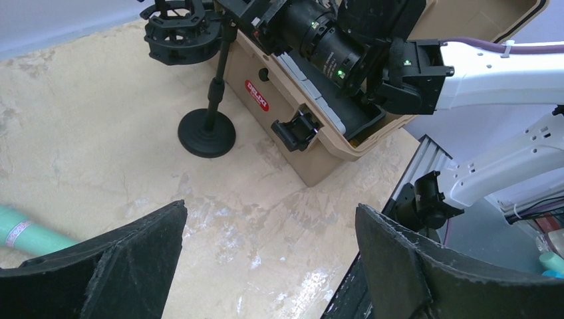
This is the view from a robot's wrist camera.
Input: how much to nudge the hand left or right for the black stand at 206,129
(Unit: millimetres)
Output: Best guess: 144 mm to the left.
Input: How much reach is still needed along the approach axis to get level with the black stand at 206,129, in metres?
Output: That'd be 0.33 m.
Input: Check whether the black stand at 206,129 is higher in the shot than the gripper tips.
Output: Yes.
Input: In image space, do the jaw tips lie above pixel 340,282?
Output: Yes.
